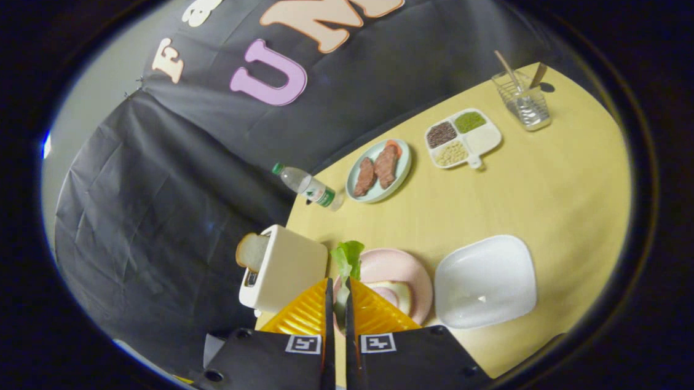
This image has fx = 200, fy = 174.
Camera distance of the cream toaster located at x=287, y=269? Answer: 37.5 cm
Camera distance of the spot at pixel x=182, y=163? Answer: 77.2 cm
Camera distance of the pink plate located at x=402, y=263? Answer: 31.5 cm
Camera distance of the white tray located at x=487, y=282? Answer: 19.3 cm
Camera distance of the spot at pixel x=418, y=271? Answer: 28.1 cm
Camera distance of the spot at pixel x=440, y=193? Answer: 36.2 cm
